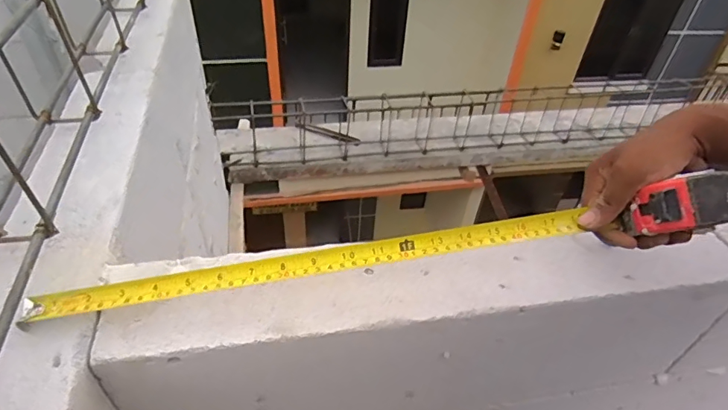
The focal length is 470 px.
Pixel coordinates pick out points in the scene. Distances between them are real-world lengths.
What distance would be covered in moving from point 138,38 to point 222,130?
1.01m

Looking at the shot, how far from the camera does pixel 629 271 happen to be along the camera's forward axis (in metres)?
0.44

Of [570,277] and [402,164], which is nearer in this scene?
[570,277]

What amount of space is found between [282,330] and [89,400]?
15.0cm

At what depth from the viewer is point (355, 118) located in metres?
1.72

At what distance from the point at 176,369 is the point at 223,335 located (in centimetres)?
4.5

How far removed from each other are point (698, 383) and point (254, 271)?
0.62 metres

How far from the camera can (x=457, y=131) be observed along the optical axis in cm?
179.3

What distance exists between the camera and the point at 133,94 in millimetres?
626

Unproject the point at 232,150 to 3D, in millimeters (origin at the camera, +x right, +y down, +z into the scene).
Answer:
(-457, -191, 1643)

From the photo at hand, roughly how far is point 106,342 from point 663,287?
486 millimetres

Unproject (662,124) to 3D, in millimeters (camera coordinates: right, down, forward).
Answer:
(237, -63, 369)

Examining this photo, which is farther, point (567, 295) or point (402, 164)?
point (402, 164)

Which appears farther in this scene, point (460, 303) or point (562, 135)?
point (562, 135)

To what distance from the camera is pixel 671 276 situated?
443mm

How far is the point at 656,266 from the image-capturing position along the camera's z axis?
452 millimetres

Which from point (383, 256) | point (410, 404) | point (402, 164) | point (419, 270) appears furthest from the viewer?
point (402, 164)

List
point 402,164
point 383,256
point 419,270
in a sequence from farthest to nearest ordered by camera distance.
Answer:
point 402,164
point 419,270
point 383,256

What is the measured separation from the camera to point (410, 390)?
1.570 feet

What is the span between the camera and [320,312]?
0.39m

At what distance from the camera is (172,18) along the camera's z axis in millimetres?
891

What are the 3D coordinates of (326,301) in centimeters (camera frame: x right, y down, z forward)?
(-3.2, 8.3, 40.1)

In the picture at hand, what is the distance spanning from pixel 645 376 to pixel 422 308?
37.5 cm
